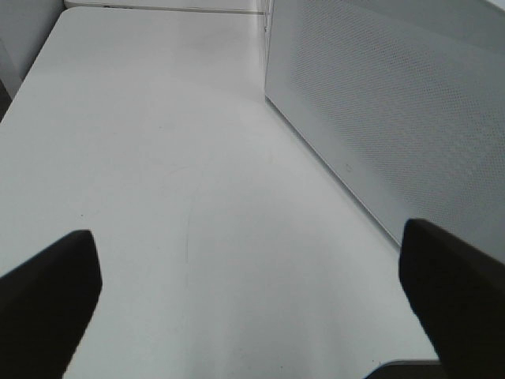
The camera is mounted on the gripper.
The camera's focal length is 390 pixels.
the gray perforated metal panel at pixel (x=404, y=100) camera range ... 0.326 m.
